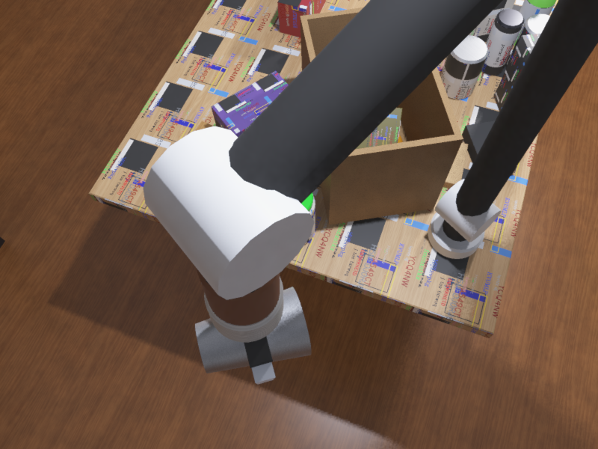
For this image, determine the depth of the surface at (513, 60). Answer in cm. 99.2
whats closer to the camera the surface at (108, 197) or the surface at (531, 182) surface at (108, 197)
Give the depth of the can at pixel (464, 67) relative to the camera. Answer in cm. 101.2
Check if the surface at (96, 67) is closer to camera than the surface at (436, 168). (Y/N) N
If I'm looking through this camera, how far away is the surface at (454, 110), in cm? 108.4
what is distance between the can at pixel (464, 67) and the surface at (417, 188)
Answer in cm. 28.8
